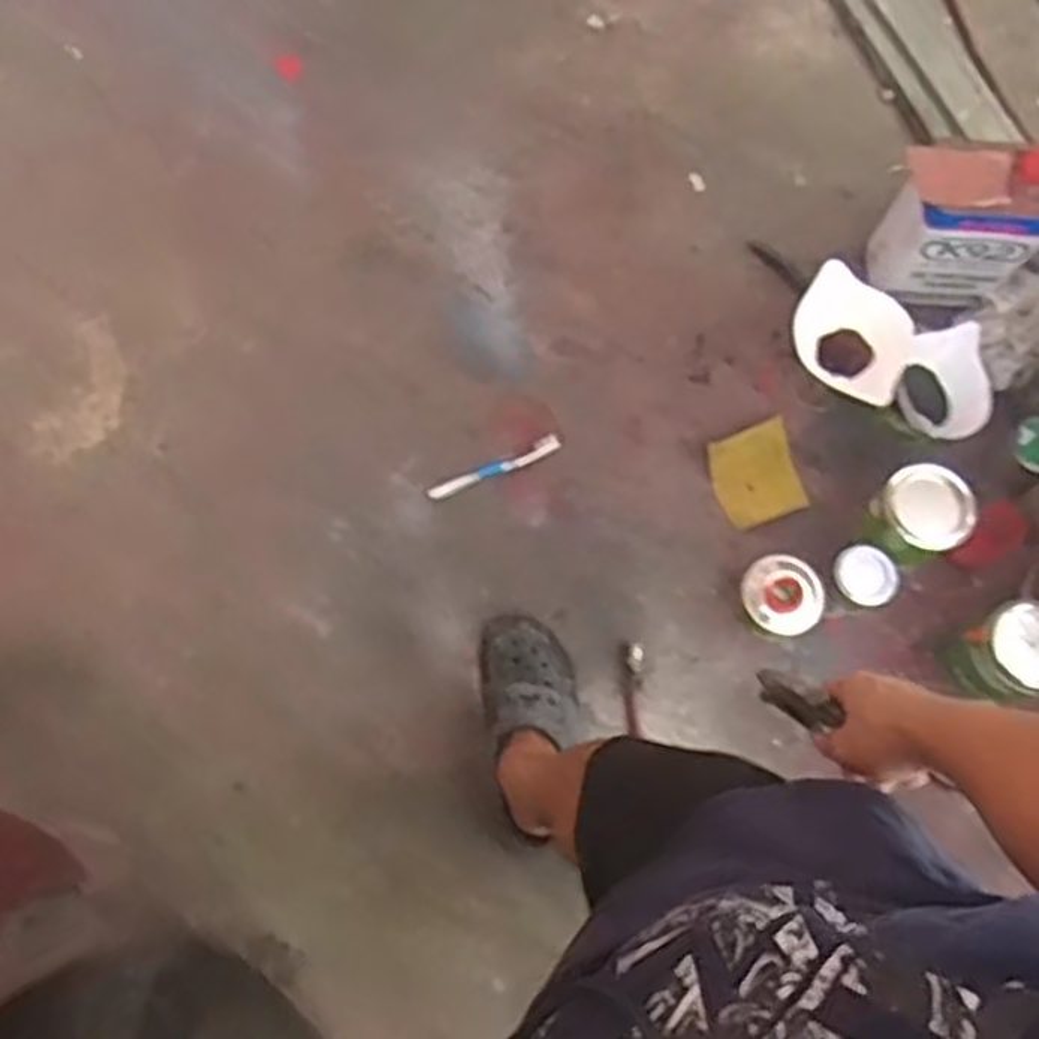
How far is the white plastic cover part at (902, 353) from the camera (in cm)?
134.8
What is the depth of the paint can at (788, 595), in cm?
132.9
